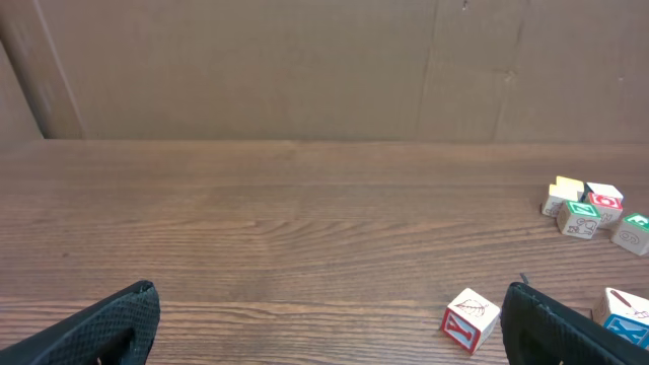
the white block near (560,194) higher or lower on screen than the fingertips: Higher
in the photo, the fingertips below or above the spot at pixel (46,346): Above
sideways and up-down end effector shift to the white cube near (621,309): Right by 0.235 m, then down by 0.132 m
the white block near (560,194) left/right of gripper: Right
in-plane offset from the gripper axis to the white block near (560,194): Right by 0.294 m, then down by 0.120 m
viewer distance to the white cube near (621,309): 0.259 m
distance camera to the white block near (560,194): 0.409 m
